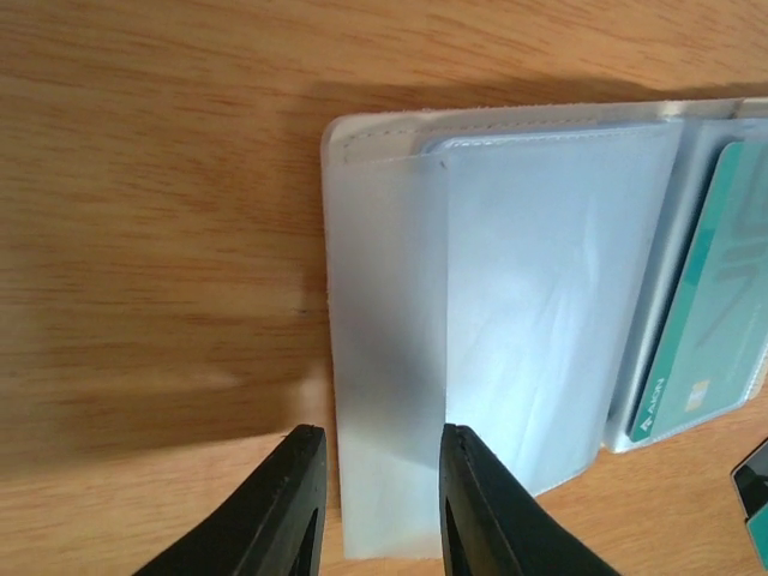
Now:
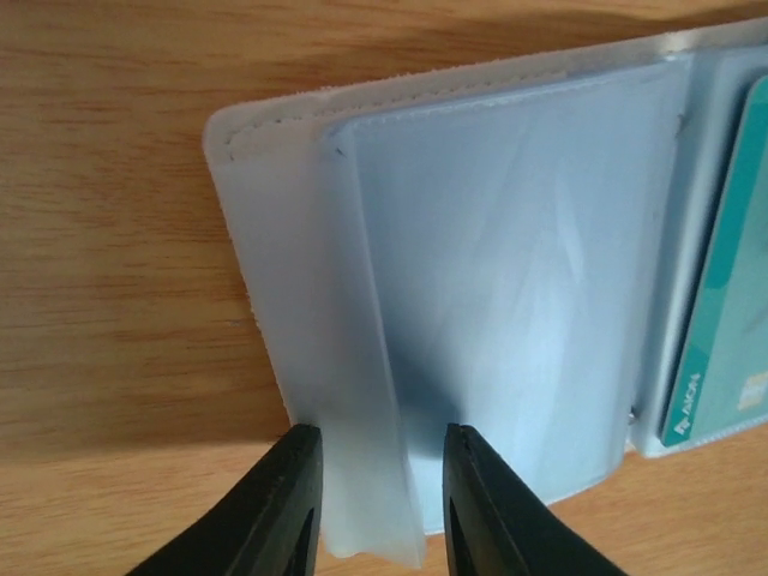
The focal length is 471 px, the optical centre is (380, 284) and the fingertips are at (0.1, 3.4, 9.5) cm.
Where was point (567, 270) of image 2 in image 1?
[585, 282]
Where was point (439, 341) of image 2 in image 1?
[479, 341]
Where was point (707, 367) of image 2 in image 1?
[670, 372]
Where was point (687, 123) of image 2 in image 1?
[677, 171]
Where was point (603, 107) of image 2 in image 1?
[624, 152]
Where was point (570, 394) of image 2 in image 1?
[569, 391]
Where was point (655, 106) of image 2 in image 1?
[658, 156]
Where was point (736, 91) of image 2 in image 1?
[710, 153]
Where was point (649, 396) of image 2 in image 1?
[623, 399]
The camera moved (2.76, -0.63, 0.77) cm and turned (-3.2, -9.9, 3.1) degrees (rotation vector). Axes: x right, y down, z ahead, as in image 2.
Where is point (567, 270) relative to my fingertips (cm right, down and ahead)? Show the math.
Match in image 1: (585, 282)
Lens distortion: small
Without the rotation = (585, 282) rotated by (3.2, 9.9, -3.1) degrees = (690, 240)
Parallax in x = 690 - 567 = 123 px
Pixels from centre = 690 - 380 = 310 px
Depth = (focal length · move right - pixels from centre · move ahead) / parallax = (471 · 2.76 - 310 · 0.77) / 123 = (1299.96 - 238.7) / 123 = 1061.26 / 123 = 8.6 cm
Right of the camera = (x - centre x) · depth / focal length = (567 - 380) · 8.6 / 471 = 3.4 cm
Down from the camera = (y - centre y) · depth / focal length = (270 - 284) · 8.6 / 471 = -0.3 cm
Offset = (right, down, depth) - fingertips = (3.4, -0.3, 8.6) - (0.1, 3.4, 9.5) = (3.3, -3.7, -0.9) cm
Is that point where the fingertips would close? no
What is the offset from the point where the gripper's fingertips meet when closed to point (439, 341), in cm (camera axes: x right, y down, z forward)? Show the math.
Match in image 1: (479, 341)
Lens distortion: small
Without the rotation = (479, 341) rotated by (3.2, 9.9, -3.1) degrees = (570, 309)
Parallax in x = 570 - 439 = 131 px
Pixels from centre = 570 - 380 = 190 px
Depth = (focal length · move right - pixels from centre · move ahead) / parallax = (471 · 2.76 - 190 · 0.77) / 131 = (1299.96 - 146.3) / 131 = 1153.66 / 131 = 8.8 cm
Right of the camera = (x - centre x) · depth / focal length = (439 - 380) · 8.8 / 471 = 1.1 cm
Down from the camera = (y - centre y) · depth / focal length = (341 - 284) · 8.8 / 471 = 1.1 cm
Offset = (right, down, depth) - fingertips = (1.1, 1.1, 8.8) - (0.1, 3.4, 9.5) = (1.0, -2.3, -0.7) cm
Is that point where the fingertips would close? no
